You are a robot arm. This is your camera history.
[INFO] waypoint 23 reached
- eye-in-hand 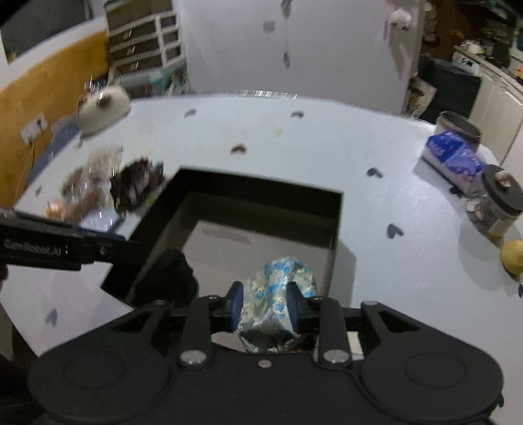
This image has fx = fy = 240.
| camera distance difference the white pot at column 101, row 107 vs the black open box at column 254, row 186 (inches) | 9.0 |
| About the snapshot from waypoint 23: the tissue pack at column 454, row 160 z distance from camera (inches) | 12.4 |
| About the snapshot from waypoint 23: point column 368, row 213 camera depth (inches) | 12.2 |
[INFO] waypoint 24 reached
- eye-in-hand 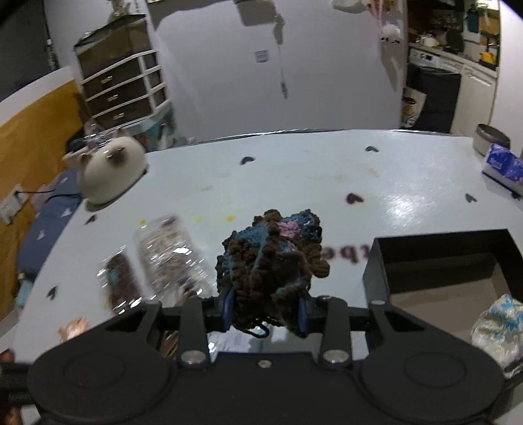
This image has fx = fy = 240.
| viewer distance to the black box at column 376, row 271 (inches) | 8.2 |
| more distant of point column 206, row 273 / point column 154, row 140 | point column 154, row 140 |
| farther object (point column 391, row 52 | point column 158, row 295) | point column 391, row 52 |
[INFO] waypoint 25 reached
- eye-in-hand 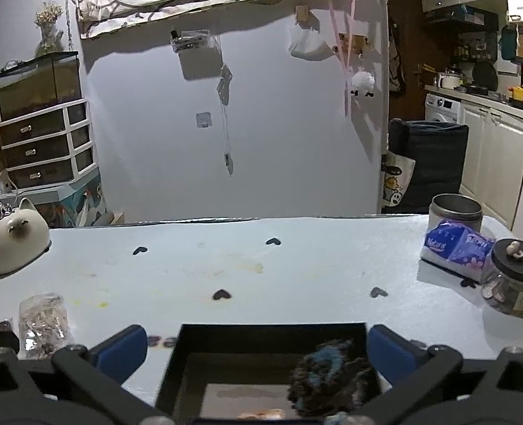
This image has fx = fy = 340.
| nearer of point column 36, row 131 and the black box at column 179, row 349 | black box at column 179, row 349 |
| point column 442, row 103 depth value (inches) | 100.9 |
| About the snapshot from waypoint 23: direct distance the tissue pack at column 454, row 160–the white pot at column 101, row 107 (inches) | 32.8 |
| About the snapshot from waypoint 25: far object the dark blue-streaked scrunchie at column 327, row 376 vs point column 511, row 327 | point column 511, row 327 |
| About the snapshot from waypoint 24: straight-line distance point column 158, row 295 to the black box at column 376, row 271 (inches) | 9.3 |
